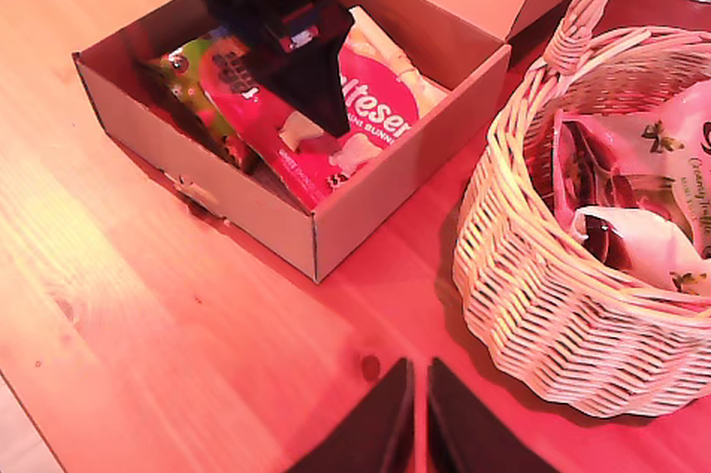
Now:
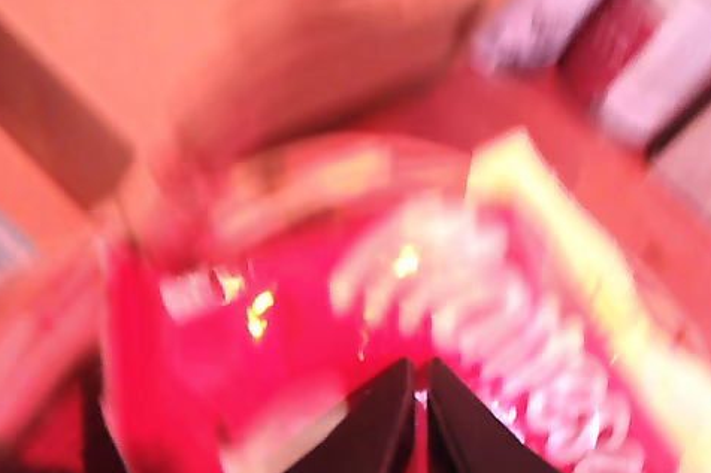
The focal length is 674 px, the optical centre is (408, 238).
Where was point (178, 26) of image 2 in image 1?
[501, 4]
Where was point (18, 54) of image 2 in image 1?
[430, 31]
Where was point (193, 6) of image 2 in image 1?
out of view
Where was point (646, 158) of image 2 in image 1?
out of view
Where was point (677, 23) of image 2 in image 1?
out of view
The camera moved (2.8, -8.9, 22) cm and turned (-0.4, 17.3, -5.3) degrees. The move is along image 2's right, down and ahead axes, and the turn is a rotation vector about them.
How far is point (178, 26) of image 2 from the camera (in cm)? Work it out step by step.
Match in image 1: (501, 4)
Lens distortion: small
Corrected for the turn = (501, 4) rotated by (0.4, -17.3, 5.3) degrees = (318, -1)
Parallax in x = 318 - 178 = 140 px
Pixels from centre = 318 - 408 = -90 px
Depth = (focal length * move right - pixels from centre * move ahead) / parallax = (674 * 2.8 - (-90) * 22) / 140 = (1887.2 - (-1980)) / 140 = 3867.2 / 140 = 27.6 cm
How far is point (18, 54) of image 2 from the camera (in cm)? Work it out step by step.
Match in image 1: (430, 31)
Lens distortion: small
Corrected for the turn = (430, 31) rotated by (0.4, -17.3, 5.3) degrees = (243, 12)
Parallax in x = 243 - 18 = 225 px
Pixels from centre = 243 - 408 = -165 px
Depth = (focal length * move right - pixels from centre * move ahead) / parallax = (674 * 2.8 - (-165) * 22) / 225 = (1887.2 - (-3630)) / 225 = 5517.2 / 225 = 24.5 cm
